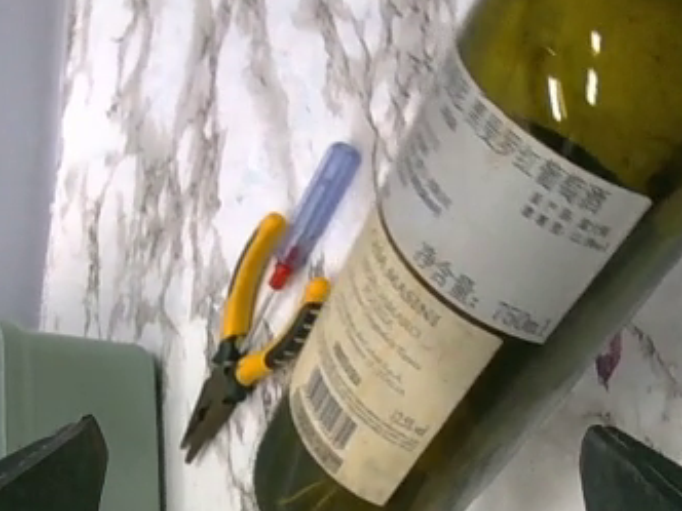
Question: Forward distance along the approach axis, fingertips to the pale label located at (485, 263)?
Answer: Approximately 5 cm.

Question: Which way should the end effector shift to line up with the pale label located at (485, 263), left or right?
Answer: Right.

